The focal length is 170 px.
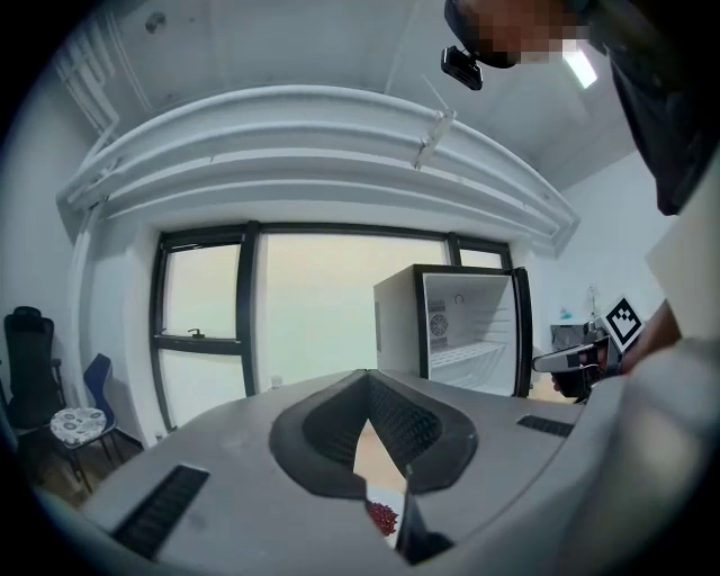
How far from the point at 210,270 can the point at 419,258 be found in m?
1.64

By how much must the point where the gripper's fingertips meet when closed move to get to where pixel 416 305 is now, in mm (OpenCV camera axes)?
(115, -13, 263)

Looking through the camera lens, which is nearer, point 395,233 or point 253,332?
point 253,332

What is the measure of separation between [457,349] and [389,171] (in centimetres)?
110.9

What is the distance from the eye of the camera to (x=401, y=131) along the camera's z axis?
2.284ft

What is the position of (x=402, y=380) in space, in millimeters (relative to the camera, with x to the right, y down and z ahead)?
(23, 55, 91)

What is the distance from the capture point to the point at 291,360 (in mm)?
1065

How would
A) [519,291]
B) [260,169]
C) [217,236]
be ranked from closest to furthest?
[519,291], [260,169], [217,236]

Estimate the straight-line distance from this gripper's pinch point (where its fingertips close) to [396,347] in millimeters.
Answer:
400

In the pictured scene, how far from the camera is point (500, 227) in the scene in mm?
1291

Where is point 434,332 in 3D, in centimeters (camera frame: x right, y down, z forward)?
(27.0, 16.9, 59.8)

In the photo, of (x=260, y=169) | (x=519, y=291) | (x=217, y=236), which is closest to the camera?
(x=519, y=291)

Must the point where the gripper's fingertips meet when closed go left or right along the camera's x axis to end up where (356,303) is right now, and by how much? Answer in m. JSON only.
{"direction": "left", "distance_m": 0.055}

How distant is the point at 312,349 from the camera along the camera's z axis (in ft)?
3.62

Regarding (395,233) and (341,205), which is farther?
(395,233)

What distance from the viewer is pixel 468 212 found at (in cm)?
120.9

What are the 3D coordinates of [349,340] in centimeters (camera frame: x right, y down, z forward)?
(-9.3, 37.2, 116.2)

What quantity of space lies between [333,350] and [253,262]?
82.3 centimetres

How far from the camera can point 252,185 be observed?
2.854 feet

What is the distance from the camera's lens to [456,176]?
95.7 cm

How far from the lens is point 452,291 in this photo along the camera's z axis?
0.65m

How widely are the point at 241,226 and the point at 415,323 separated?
133.7cm

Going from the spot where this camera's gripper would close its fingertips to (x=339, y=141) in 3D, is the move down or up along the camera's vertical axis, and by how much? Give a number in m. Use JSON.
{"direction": "up", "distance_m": 0.820}

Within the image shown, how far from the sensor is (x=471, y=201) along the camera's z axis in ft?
4.04

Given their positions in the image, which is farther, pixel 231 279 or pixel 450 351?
pixel 231 279

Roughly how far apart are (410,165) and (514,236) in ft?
4.82

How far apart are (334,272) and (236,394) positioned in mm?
1122
